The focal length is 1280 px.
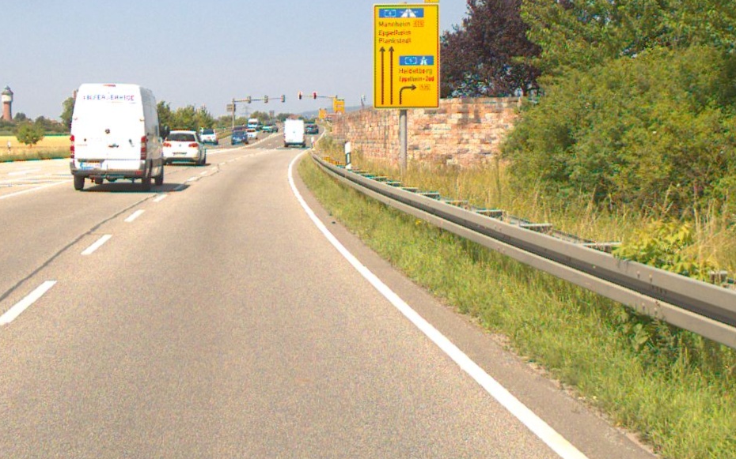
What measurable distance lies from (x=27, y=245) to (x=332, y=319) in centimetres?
754

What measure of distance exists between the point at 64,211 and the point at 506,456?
18.8 metres

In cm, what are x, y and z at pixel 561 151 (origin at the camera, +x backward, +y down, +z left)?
(-2376, -138, -350)

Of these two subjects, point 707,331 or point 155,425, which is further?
point 707,331

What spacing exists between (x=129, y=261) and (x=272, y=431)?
871cm

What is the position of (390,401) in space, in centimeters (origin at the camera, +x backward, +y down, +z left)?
(-756, 95, -13)

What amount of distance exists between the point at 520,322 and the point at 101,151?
21987 millimetres

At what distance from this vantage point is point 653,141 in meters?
20.7

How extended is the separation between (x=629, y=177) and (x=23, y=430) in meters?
15.7

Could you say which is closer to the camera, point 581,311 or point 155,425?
point 155,425

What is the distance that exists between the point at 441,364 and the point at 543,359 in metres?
0.79

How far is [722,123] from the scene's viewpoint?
19.5 meters

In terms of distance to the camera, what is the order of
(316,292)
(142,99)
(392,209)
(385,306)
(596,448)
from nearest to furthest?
1. (596,448)
2. (385,306)
3. (316,292)
4. (392,209)
5. (142,99)

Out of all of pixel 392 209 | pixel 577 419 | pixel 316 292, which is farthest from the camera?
pixel 392 209

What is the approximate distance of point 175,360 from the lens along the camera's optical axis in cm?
876

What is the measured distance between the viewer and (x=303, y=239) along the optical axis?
18708 millimetres

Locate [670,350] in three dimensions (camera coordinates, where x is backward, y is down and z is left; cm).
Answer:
(-805, 69, -182)

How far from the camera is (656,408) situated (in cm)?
709

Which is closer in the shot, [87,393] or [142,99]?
[87,393]

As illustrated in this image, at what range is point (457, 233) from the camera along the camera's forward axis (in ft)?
48.6

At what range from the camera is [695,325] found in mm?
7502

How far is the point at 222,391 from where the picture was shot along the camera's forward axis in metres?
7.77

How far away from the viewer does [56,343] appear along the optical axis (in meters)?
9.28
